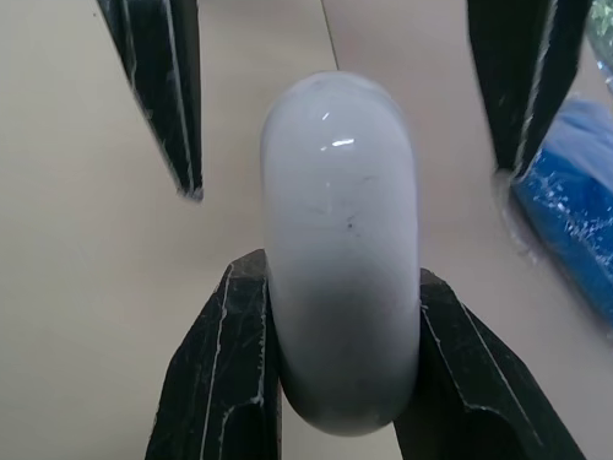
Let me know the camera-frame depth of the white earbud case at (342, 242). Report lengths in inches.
2.4 in.
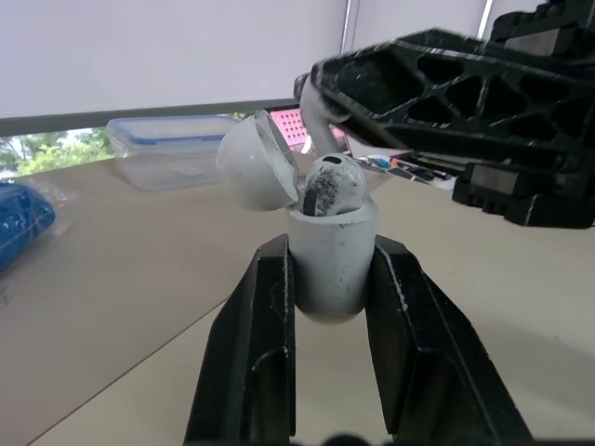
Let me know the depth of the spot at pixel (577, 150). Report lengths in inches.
3.3 in.
